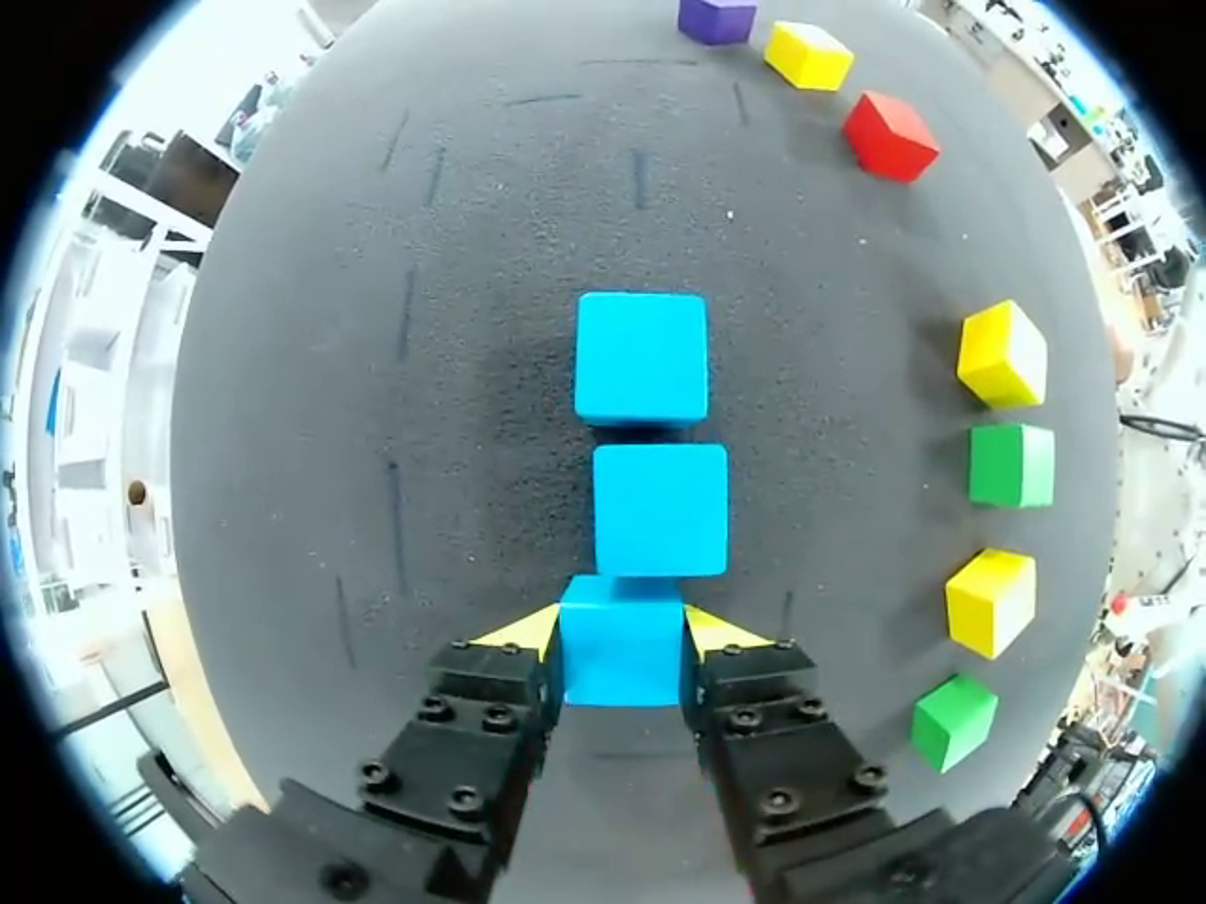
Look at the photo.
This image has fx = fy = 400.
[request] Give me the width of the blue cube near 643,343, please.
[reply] 2.9 centimetres.
